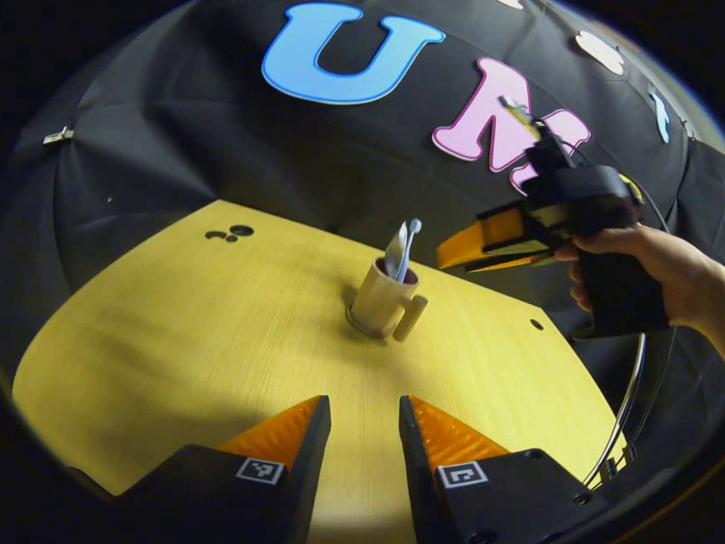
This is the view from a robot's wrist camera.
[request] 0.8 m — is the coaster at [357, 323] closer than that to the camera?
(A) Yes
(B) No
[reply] (A) Yes
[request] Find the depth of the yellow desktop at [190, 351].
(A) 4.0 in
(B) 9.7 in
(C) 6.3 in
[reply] (B) 9.7 in
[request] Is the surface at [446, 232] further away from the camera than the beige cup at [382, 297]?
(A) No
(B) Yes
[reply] (B) Yes
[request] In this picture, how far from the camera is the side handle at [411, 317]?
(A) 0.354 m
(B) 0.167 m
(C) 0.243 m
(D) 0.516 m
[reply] (A) 0.354 m
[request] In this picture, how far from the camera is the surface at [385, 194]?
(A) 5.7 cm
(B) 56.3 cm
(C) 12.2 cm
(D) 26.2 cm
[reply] (B) 56.3 cm
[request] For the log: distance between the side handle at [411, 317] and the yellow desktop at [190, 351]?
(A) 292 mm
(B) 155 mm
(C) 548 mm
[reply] (A) 292 mm
